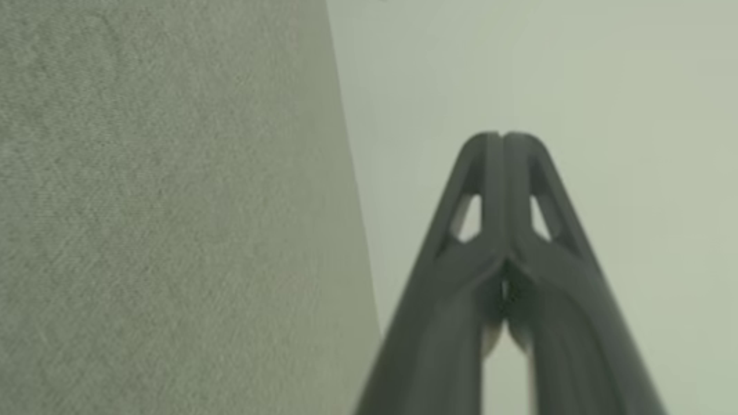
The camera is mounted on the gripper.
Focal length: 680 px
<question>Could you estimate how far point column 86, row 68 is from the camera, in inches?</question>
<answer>7.9 in, roughly.</answer>
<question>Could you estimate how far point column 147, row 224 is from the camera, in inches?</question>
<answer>9.3 in, roughly.</answer>
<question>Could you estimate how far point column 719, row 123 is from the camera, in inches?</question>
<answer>22.1 in, roughly.</answer>
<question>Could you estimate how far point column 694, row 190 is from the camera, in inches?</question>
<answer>23.7 in, roughly.</answer>
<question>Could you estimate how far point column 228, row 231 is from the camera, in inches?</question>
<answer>11.8 in, roughly.</answer>
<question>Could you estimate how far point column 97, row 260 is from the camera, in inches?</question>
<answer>8.5 in, roughly.</answer>
